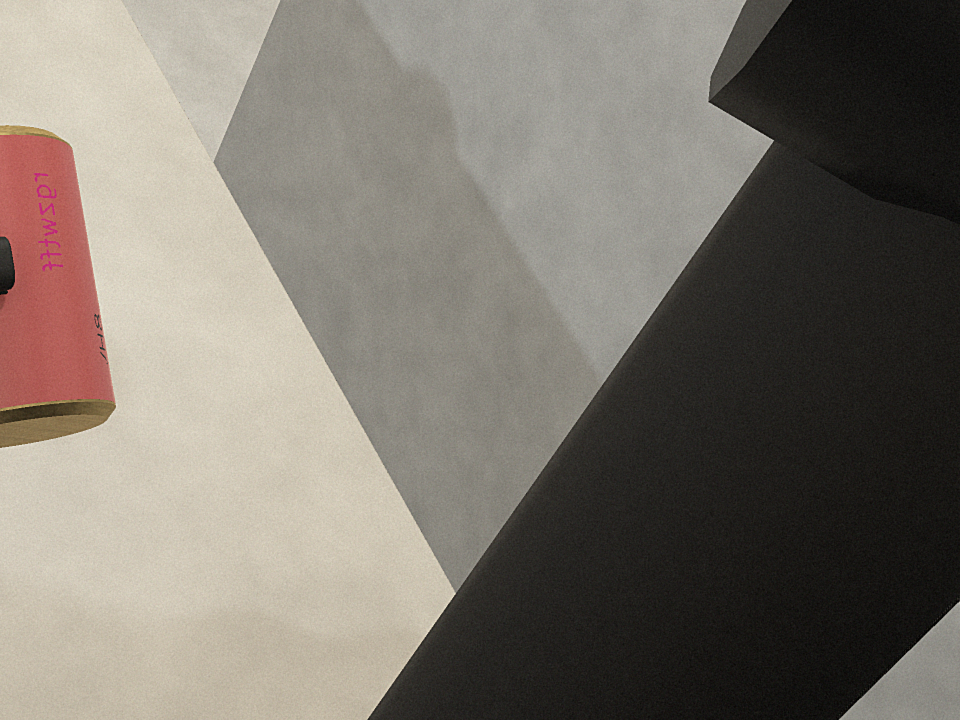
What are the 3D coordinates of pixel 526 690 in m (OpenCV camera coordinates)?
(0.010, 0.068, 0.381)

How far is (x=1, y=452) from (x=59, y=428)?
6.81 inches

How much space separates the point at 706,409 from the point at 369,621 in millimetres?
576

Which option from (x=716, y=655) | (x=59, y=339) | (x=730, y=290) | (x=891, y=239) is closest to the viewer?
(x=891, y=239)

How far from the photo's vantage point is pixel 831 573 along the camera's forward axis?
330 mm

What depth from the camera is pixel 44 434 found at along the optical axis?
0.712 metres

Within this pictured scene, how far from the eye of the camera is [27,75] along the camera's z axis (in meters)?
1.020

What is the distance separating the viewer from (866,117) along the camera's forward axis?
0.876 ft

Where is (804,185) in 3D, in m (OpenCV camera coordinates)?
(0.054, -0.029, 0.309)

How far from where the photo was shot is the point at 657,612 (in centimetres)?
35.1

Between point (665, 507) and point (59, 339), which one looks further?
point (59, 339)

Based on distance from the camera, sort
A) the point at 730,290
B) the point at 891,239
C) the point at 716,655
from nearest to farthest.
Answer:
the point at 891,239 < the point at 730,290 < the point at 716,655

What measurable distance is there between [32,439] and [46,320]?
0.067 m

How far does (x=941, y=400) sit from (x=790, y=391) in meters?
0.026

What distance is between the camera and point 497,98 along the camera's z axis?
139.7cm

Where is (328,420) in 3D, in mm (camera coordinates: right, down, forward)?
(-78, 31, 953)

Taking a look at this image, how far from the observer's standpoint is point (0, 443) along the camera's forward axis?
71.3cm

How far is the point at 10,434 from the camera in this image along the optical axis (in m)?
0.695

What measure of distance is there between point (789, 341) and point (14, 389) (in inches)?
16.27

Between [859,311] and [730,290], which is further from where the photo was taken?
[730,290]

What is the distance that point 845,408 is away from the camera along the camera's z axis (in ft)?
1.014

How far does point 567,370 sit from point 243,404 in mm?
488

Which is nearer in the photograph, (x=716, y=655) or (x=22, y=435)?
(x=716, y=655)
